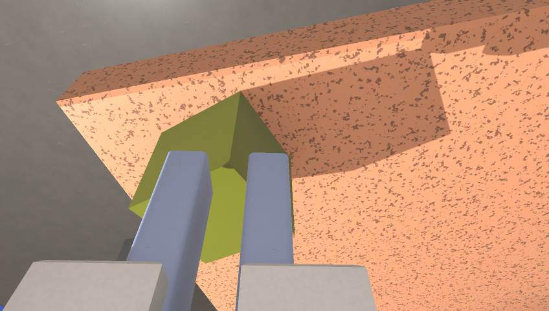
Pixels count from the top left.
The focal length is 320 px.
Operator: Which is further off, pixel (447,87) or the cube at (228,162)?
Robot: pixel (447,87)
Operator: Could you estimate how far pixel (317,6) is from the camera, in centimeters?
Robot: 91.1 centimeters
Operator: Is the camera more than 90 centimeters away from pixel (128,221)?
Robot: yes
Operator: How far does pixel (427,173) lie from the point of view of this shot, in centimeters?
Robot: 15.7 centimeters
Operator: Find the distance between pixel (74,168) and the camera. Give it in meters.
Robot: 1.345 meters
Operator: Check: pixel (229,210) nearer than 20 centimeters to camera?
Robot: yes
